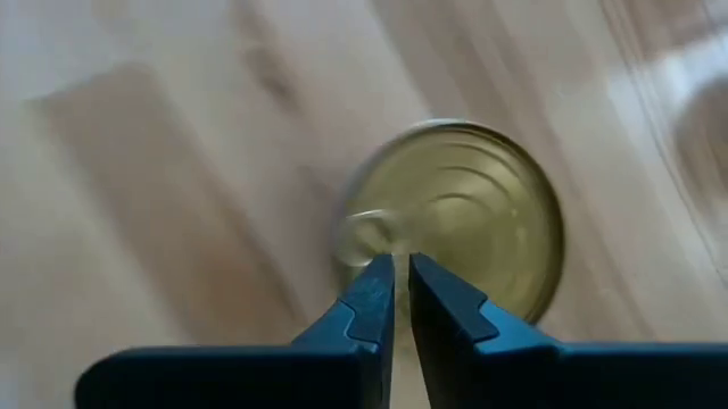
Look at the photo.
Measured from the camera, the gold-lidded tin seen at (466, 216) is 6 inches away.
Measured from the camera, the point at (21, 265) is 5 inches away.
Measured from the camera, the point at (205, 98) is 6 inches away.
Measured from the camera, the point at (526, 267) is 6 inches away.
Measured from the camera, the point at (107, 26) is 5 inches away.
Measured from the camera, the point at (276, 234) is 6 inches away.
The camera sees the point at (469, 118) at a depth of 6 inches.
